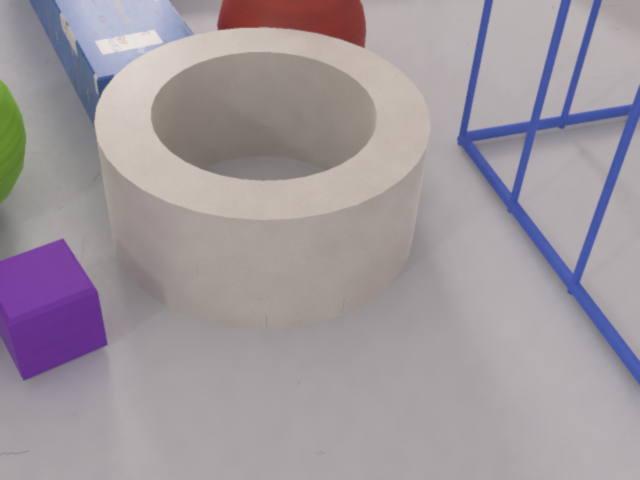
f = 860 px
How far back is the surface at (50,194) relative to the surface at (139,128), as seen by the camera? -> About 0.047 m
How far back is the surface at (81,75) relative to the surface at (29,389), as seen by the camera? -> About 0.091 m
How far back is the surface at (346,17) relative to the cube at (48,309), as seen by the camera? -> About 0.097 m
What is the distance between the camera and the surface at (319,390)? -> About 0.263 m
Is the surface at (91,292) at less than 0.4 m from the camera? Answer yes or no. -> Yes
